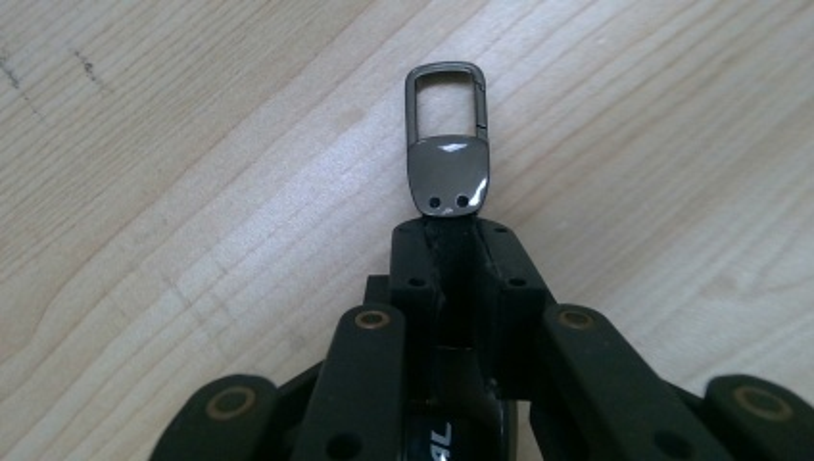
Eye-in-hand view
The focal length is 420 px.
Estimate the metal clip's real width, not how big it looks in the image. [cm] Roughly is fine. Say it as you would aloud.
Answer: Two centimetres
